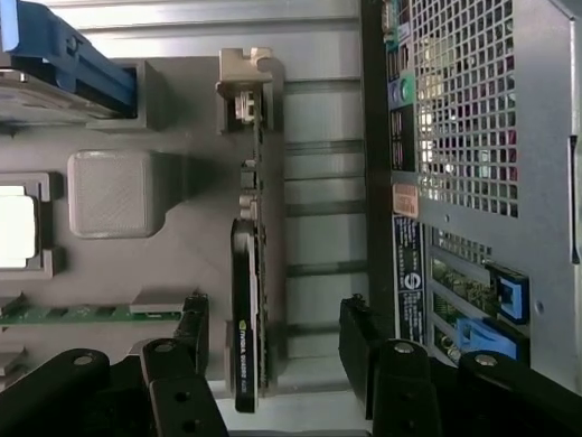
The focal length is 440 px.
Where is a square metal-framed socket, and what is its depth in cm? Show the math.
Position in the image: (0, 195)
Edges: (10, 173), (12, 279)
Size in the image = √((12 - 10)² + (279 - 173)²) = 106 px
Actual size ≈ 6.4 cm
Distance from the camera = focal length · actual size / size in the image = 440 · 6.4 / 106 = 26.6 cm
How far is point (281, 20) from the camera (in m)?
0.282
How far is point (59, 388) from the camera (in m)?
0.086
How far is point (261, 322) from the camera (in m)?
0.209
